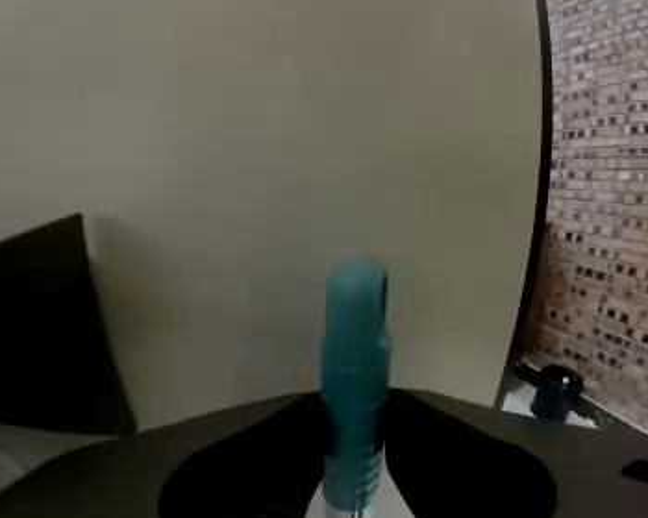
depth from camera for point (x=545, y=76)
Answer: 12.0 cm from the camera.
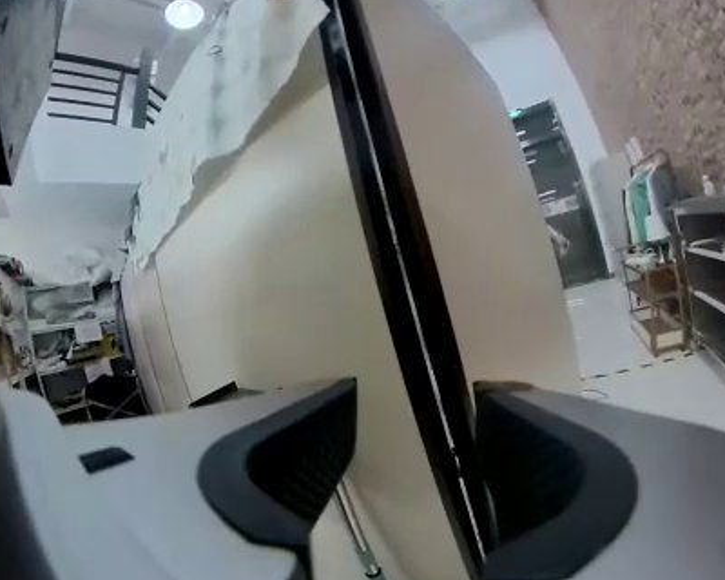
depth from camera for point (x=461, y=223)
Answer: 33.7 cm from the camera.
